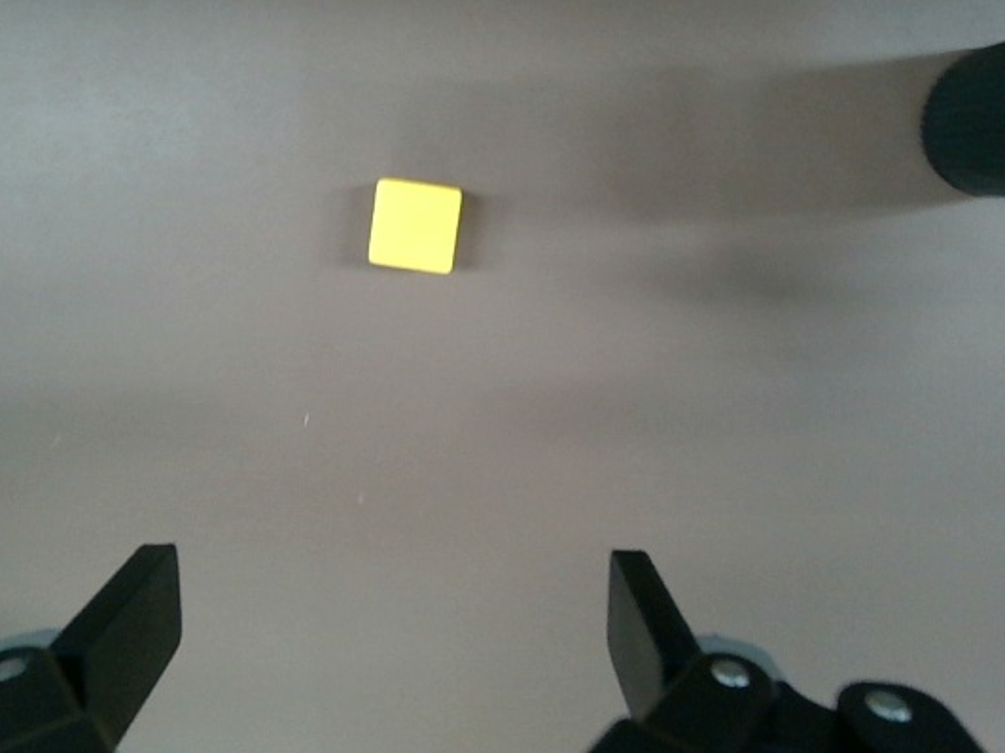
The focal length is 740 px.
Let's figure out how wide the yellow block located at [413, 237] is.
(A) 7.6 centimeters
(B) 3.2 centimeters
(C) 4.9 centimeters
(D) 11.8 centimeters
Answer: C
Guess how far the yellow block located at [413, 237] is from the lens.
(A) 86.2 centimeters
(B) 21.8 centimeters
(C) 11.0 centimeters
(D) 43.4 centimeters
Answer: D
